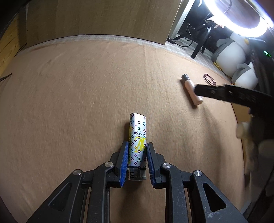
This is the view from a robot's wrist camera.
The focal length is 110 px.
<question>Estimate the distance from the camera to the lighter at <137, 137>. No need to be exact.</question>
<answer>12 cm</answer>
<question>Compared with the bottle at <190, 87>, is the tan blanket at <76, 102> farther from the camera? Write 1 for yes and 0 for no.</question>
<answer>0</answer>
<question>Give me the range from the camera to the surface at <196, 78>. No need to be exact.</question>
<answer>23 cm</answer>
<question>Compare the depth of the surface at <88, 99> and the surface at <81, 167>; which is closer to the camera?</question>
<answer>The surface at <81, 167></answer>
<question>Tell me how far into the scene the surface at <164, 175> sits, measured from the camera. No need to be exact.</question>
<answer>7 cm</answer>
